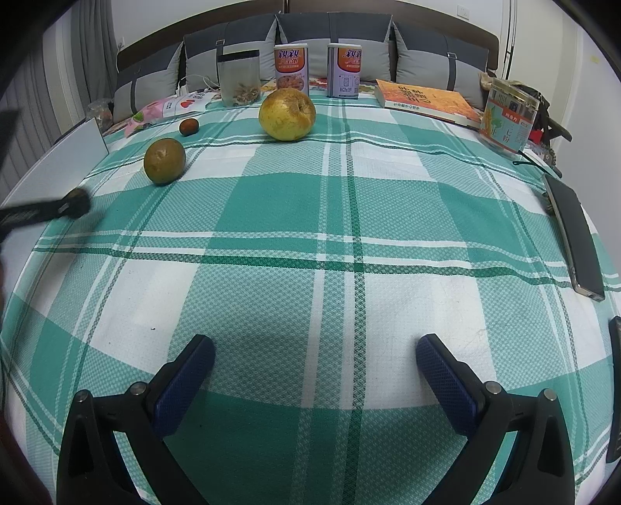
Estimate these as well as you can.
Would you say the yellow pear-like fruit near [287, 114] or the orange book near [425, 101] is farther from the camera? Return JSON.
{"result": "orange book"}
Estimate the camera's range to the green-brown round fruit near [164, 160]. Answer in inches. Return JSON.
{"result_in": 7.3}
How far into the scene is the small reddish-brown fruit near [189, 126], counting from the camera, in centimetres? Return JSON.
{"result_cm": 28.0}
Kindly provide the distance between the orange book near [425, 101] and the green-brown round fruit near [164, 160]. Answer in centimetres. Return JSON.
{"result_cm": 43.9}
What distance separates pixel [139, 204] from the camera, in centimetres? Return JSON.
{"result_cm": 18.9}
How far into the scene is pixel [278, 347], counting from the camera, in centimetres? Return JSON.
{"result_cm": 11.2}
